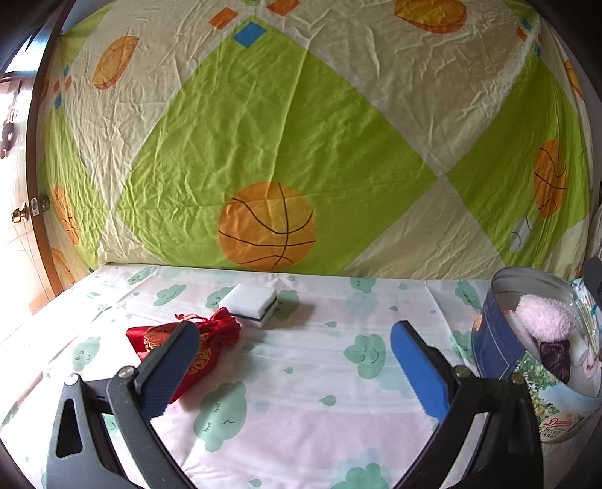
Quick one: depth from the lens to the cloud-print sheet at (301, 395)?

about 6.9 inches

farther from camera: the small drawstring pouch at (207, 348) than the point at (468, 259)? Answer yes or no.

no

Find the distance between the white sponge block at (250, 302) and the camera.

about 10.4 inches

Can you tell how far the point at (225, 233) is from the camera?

about 13.1 inches

